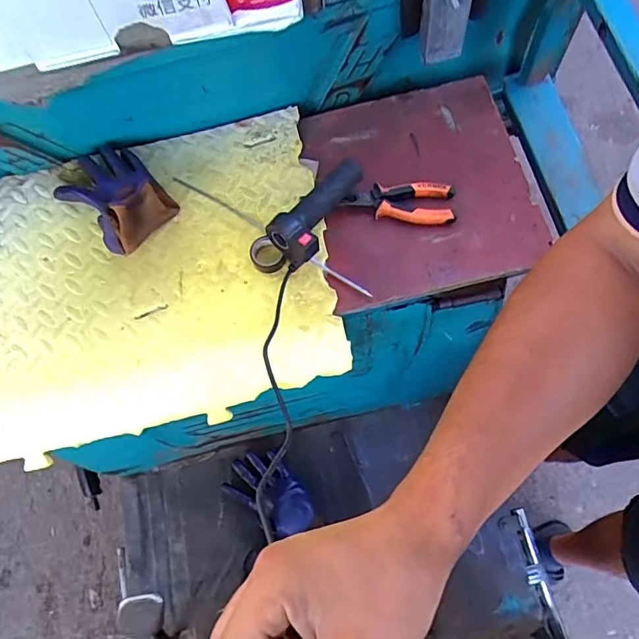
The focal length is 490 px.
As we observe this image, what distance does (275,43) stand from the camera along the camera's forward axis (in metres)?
0.58

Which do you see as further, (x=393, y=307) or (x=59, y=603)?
(x=59, y=603)

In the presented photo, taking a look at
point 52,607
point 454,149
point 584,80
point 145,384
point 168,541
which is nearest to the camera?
point 145,384

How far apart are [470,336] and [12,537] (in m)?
1.25

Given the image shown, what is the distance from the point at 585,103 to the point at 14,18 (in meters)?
1.66

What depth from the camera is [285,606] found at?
232 mm

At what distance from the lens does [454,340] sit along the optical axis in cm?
71.0

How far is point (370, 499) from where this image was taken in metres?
0.90

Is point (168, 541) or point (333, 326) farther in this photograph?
point (168, 541)

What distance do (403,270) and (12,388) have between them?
1.665 ft

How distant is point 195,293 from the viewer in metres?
0.62

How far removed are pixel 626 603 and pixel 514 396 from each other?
119.2 cm

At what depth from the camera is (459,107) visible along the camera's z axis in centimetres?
69.4

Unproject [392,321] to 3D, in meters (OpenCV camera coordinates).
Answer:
(0.100, 0.003, 0.664)

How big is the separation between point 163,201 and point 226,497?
0.57m

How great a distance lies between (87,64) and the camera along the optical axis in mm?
537

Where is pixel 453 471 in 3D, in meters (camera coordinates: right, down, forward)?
(0.073, 0.083, 0.266)

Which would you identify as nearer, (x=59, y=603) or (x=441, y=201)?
(x=441, y=201)

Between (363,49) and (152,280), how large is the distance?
1.337 feet

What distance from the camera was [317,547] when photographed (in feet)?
0.82

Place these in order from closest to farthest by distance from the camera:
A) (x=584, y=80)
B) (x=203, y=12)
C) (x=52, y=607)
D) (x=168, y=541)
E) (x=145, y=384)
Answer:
(x=203, y=12)
(x=145, y=384)
(x=168, y=541)
(x=52, y=607)
(x=584, y=80)

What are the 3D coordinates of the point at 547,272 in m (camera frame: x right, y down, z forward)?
(0.155, -0.032, 0.333)

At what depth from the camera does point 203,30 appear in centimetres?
53.2
